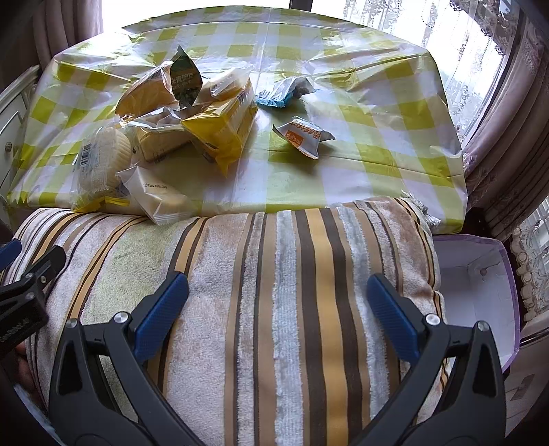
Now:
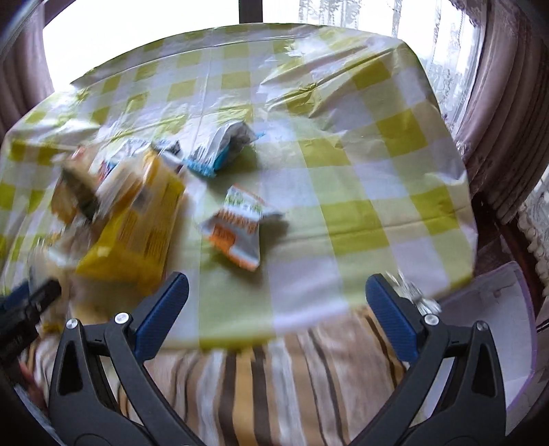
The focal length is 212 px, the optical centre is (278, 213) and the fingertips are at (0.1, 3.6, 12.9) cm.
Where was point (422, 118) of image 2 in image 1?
[433, 107]
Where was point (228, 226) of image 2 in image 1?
[298, 131]
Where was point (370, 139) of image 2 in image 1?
[392, 115]
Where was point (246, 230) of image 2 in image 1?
[312, 136]
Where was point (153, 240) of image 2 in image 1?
[241, 128]
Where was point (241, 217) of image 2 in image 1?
[309, 127]
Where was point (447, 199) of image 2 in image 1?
[446, 166]
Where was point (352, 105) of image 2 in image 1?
[382, 88]
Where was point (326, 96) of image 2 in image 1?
[363, 79]
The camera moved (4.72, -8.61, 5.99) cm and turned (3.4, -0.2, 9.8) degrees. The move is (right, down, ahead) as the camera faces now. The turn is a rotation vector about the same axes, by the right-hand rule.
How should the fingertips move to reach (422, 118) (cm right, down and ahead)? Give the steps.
In image 1: (433, 107)
Lens distortion: too large to triangulate
Estimated depth ~ 20.4 cm
Right of the camera ~ 18.6 cm
Down from the camera ~ -12.2 cm
Offset = (right, down, depth) - fingertips = (18.6, -12.2, 20.4) - (0.1, 3.6, 12.9) = (18.5, -15.8, 7.5) cm
Between the fingers? no
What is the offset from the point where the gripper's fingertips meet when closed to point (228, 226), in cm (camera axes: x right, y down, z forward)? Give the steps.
In image 1: (298, 131)
Lens distortion: too large to triangulate
Estimated depth ~ 15.7 cm
Right of the camera = (x - centre x) * depth / focal length = (228 - 278) * 15.7 / 212 = -3.7 cm
Down from the camera = (y - centre y) * depth / focal length = (226 - 213) * 15.7 / 212 = 1.0 cm
Offset = (right, down, depth) - fingertips = (-3.7, 1.0, 15.7) - (0.1, 3.6, 12.9) = (-3.8, -2.6, 2.8) cm
Between the fingers? no
